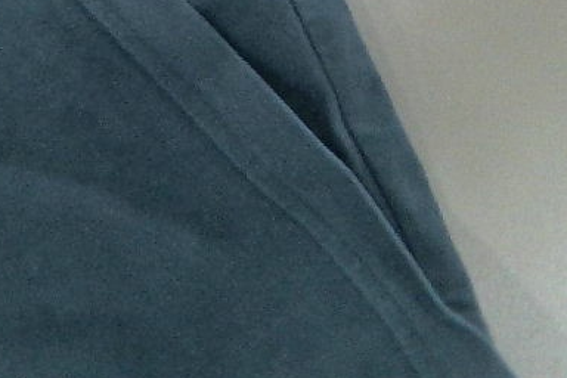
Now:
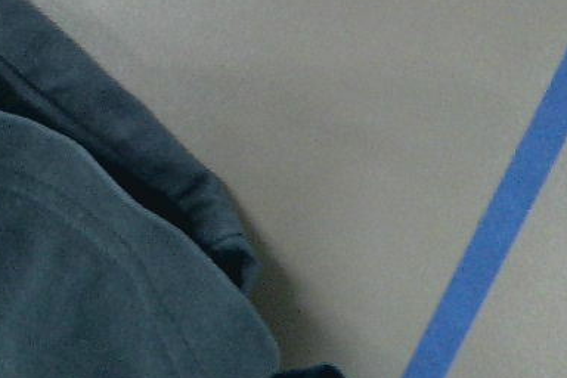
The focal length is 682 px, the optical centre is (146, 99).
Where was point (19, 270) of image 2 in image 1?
[264, 270]
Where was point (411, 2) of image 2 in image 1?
out of view
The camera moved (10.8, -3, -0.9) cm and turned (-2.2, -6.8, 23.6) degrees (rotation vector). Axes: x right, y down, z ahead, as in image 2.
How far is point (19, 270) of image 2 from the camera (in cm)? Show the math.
Same point in image 1: (264, 270)
Lens distortion: small
Corrected for the turn = (264, 270) rotated by (2.2, 6.8, -23.6) degrees = (402, 169)
Shift in x = 402 - 19 = 383 px
Pixels from centre = 402 - 146 = 256 px
Depth = (focal length * move right - pixels from centre * move ahead) / shift = (682 * 10.8 - 256 * (-0.9)) / 383 = (7365.6 - (-230.4)) / 383 = 7596 / 383 = 19.8 cm
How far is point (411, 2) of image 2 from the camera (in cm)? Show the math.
Same point in image 1: out of view, so can't triangulate
Depth by eye ≈ 19.0 cm
